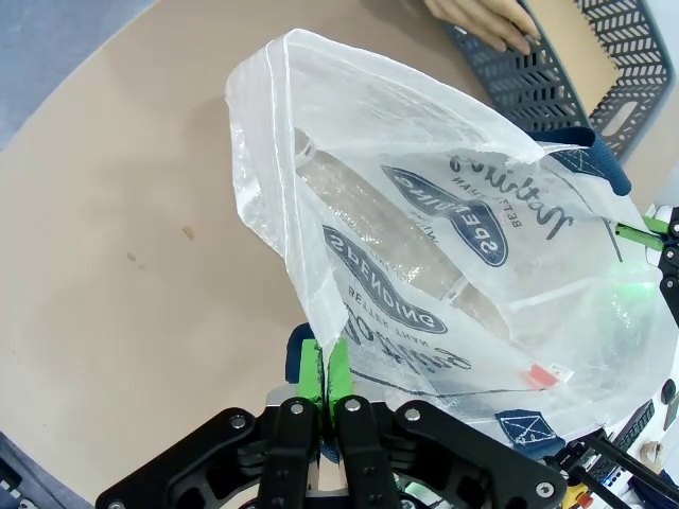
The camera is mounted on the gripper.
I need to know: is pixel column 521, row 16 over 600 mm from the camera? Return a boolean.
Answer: false
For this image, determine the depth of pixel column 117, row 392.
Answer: Estimated at 34.2 cm.
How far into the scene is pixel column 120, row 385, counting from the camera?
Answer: I'd estimate 34.1 cm.
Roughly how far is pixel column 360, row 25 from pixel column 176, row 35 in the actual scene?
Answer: The distance is about 17.1 cm.
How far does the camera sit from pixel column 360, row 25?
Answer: Maybe 32.0 cm.
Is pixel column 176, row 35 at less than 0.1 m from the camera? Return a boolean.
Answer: false
